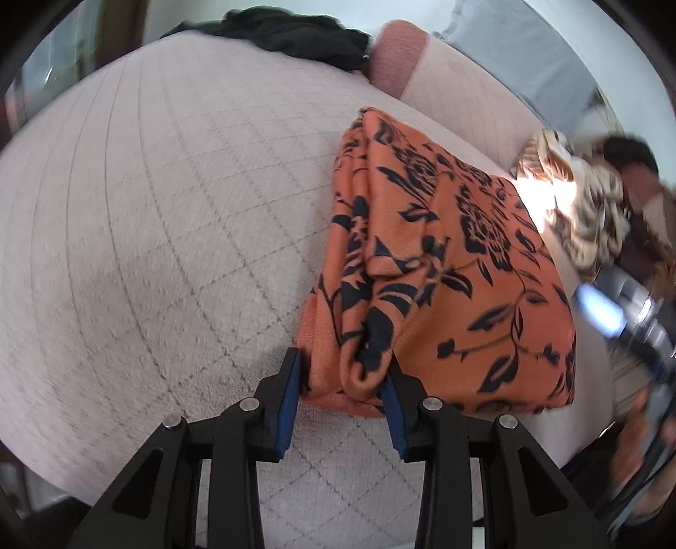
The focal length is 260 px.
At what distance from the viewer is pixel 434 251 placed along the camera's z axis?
0.134 metres

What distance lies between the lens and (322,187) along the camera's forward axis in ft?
0.677

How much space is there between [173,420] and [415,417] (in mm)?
77

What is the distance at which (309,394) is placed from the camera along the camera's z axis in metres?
0.106

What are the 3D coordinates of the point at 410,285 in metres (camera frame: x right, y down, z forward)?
(0.035, -0.002, 0.119)

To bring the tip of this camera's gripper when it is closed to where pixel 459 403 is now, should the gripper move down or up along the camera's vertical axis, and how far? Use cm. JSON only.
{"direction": "down", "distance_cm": 2.5}

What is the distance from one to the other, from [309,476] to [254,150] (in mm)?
241

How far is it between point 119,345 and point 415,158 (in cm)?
23.4

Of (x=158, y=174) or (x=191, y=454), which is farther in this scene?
(x=158, y=174)

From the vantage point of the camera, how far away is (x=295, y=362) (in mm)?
106

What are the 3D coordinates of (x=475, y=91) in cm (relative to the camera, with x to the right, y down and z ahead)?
(33.9, -48.2, 42.4)

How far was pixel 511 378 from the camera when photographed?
12.4 centimetres

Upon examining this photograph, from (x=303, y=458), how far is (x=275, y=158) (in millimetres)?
221

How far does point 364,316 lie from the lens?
114mm

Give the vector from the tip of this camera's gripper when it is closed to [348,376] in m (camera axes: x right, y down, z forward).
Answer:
(0.005, 0.001, -0.028)

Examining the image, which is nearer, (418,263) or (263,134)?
(418,263)

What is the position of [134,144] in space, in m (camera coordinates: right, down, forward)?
(-0.178, -0.128, 0.151)

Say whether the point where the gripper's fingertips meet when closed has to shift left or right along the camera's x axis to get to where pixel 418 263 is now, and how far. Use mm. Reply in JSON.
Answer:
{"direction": "right", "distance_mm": 42}

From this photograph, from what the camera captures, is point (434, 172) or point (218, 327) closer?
point (218, 327)

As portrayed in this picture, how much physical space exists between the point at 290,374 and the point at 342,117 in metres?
0.315

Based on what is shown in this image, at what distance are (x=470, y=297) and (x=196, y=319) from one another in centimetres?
15.2

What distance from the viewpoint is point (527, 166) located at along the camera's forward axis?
1.599 ft

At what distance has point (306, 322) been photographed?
129 mm

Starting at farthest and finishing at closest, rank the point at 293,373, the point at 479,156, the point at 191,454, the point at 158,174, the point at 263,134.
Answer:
the point at 479,156, the point at 263,134, the point at 158,174, the point at 293,373, the point at 191,454

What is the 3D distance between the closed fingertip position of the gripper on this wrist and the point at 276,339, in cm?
3.3

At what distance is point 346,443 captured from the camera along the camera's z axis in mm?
116

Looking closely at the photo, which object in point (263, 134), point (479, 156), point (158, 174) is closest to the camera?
point (158, 174)
